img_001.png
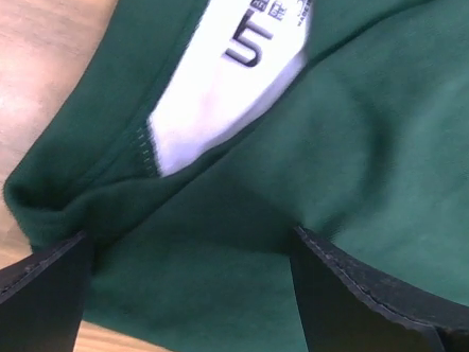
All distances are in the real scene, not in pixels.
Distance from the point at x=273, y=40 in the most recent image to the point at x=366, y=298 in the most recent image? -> Between the point at x=366, y=298 in the most recent image and the point at x=273, y=40 in the most recent image, the distance is 8.0 cm.
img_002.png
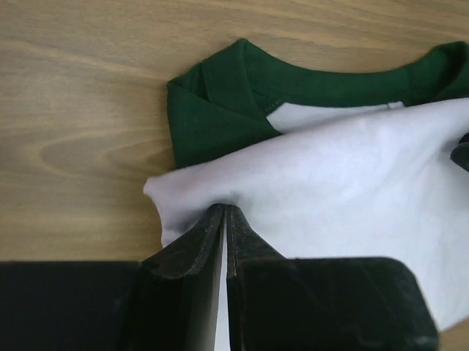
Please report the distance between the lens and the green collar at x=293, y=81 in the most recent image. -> Relative to the camera, the green collar at x=293, y=81 in the most recent image sits at a depth of 17.9 cm.
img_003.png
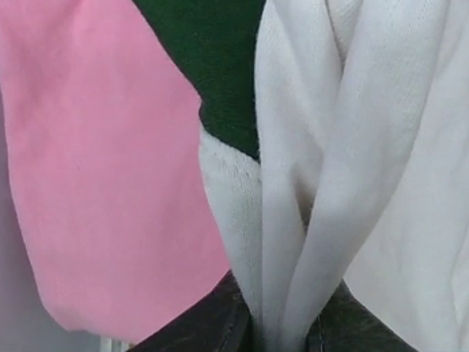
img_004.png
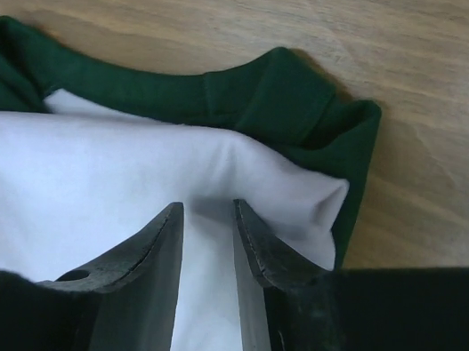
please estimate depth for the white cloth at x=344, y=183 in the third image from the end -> By my estimate, the white cloth at x=344, y=183 in the third image from the end is 17.5 cm from the camera.
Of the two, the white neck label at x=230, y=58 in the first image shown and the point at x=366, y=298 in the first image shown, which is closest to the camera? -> Of the point at x=366, y=298 in the first image shown and the white neck label at x=230, y=58 in the first image shown, the one nearer the lens is the point at x=366, y=298 in the first image shown.
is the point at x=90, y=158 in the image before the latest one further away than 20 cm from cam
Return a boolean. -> true
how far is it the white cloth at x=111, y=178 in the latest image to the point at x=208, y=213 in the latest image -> The white cloth at x=111, y=178 in the latest image and the point at x=208, y=213 in the latest image are 5.0 cm apart.
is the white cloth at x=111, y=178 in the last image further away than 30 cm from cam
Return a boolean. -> false
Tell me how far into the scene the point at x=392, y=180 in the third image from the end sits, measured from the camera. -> The point at x=392, y=180 in the third image from the end is at a depth of 19.6 cm.
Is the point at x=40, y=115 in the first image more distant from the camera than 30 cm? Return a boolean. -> false
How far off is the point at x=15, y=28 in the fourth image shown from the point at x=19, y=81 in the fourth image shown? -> The actual distance between the point at x=19, y=81 in the fourth image shown and the point at x=15, y=28 in the fourth image shown is close to 2.9 cm.
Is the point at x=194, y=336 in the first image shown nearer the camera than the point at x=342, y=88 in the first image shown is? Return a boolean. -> false
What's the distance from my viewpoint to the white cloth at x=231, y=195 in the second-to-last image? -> Measured from the camera, the white cloth at x=231, y=195 in the second-to-last image is 11.1 cm away.
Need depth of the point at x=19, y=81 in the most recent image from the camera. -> The point at x=19, y=81 in the most recent image sits 19.5 cm from the camera.
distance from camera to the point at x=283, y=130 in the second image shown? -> From where the picture was taken, the point at x=283, y=130 in the second image shown is about 18.6 cm away.
